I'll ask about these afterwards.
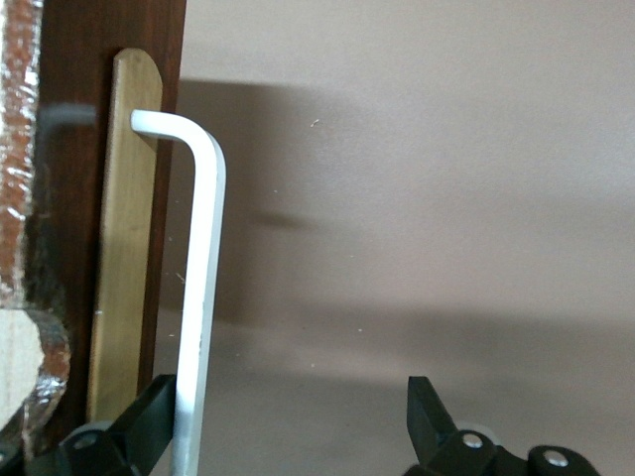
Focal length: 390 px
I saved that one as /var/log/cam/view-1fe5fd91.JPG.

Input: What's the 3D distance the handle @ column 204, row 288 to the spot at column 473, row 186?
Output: About 19.9 cm.
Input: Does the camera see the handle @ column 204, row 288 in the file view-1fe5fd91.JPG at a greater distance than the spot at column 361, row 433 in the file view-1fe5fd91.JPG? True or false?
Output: False.
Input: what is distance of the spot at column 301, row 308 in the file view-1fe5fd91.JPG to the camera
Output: About 27.8 cm.
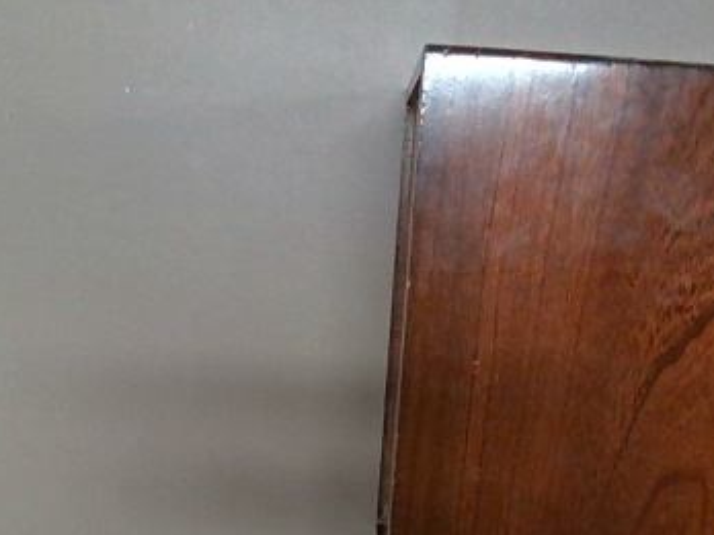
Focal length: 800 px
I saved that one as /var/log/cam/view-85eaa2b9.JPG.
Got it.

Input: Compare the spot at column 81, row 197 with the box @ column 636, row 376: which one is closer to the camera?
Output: The box @ column 636, row 376.
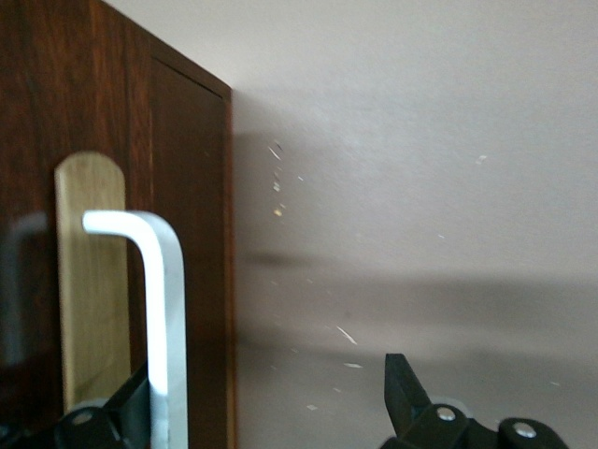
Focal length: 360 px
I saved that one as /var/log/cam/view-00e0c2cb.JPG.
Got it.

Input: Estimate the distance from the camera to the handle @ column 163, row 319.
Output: About 12.4 cm.
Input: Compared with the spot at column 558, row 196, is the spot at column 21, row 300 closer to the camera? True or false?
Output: True.
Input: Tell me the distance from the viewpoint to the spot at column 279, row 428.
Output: About 27.9 cm.
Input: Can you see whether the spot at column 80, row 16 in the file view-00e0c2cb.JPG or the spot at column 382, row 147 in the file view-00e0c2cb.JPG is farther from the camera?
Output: The spot at column 382, row 147 in the file view-00e0c2cb.JPG.
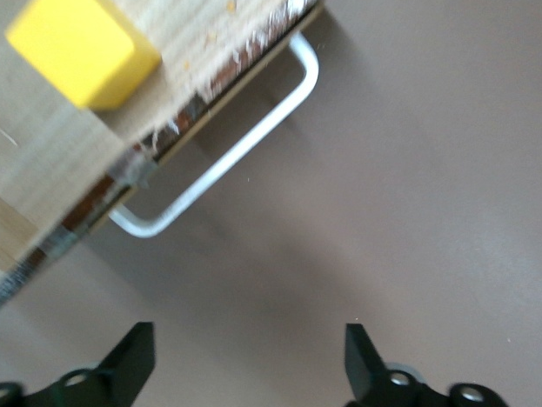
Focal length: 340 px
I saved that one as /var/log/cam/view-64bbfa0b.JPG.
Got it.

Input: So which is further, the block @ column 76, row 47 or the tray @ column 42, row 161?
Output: The tray.
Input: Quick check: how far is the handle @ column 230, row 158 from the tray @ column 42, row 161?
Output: About 14.1 cm.
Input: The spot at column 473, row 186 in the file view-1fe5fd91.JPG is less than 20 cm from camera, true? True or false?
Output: False.
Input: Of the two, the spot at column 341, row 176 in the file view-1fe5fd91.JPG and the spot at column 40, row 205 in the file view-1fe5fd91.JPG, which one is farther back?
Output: The spot at column 341, row 176 in the file view-1fe5fd91.JPG.
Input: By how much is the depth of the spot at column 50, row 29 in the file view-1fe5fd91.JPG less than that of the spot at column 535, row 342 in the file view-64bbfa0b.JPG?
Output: 29.9 cm.
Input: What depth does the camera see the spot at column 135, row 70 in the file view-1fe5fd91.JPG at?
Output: About 13.7 cm.
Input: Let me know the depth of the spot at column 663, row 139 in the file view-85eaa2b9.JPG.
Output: About 38.8 cm.
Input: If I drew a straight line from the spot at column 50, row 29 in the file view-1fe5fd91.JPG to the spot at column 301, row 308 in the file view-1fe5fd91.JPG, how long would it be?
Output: About 21.2 cm.
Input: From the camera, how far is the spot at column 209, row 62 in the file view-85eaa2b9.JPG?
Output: About 59.2 cm.
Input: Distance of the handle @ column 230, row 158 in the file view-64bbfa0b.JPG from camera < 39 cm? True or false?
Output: True.
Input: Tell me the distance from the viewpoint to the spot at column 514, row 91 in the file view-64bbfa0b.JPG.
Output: About 33.2 cm.
